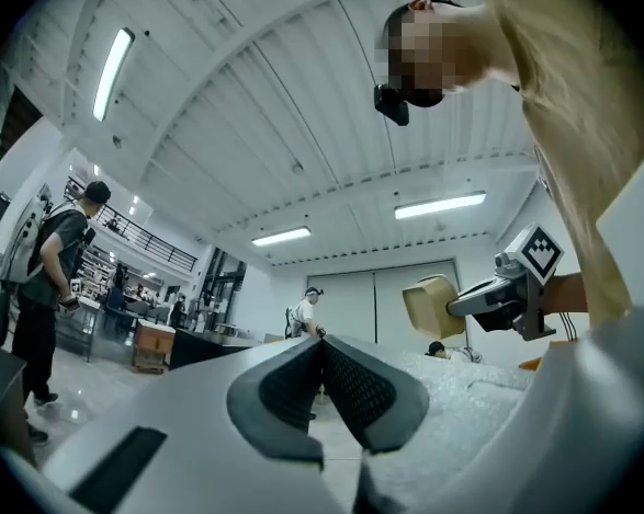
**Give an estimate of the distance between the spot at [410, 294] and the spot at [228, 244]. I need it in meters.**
3.88

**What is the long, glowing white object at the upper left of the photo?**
It is a ceiling light.

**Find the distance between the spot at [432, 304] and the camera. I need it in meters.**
0.24

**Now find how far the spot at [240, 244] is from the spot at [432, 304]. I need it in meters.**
4.02

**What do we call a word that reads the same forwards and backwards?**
It is called a palindrome.

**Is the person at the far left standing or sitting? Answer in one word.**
Standing

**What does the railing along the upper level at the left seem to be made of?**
Dark metal bars

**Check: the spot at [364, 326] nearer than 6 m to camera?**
yes

